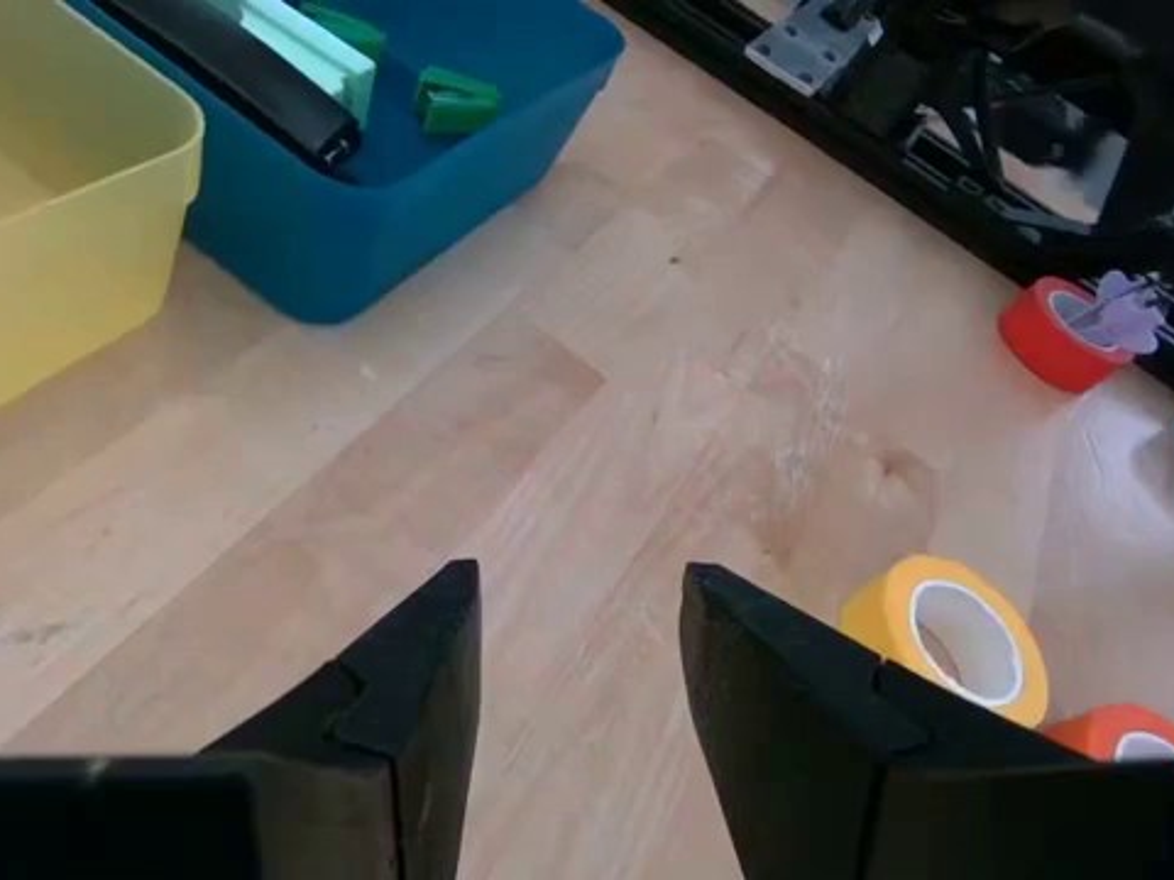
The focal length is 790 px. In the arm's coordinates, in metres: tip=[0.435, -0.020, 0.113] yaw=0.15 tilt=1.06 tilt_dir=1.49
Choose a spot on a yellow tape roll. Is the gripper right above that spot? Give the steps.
Yellow tape roll: at (928, 597)
Where the gripper would land: (375, 797)
Error right in the picture ~ 0.174 m
Error up in the picture ~ 0.071 m
Picture right, in the arm's axes = (cos(yaw), sin(yaw)) = (cos(0.15), sin(0.15)) = (0.989, 0.149)
Picture up, in the arm's axes = (-sin(yaw), cos(yaw)) = (-0.149, 0.989)
Move = error right * picture right + error up * picture up = 0.174 * (0.989, 0.149) + 0.071 * (-0.149, 0.989) = (0.162, 0.096) m
New position = tip + move = (0.435, -0.020) + (0.162, 0.096) = (0.597, 0.076) m
Distance to move = sqrt(0.162**2 + 0.096**2) = 0.188 m
Lined up (within 0.02 m)? 0.188 >= 0.02, so no
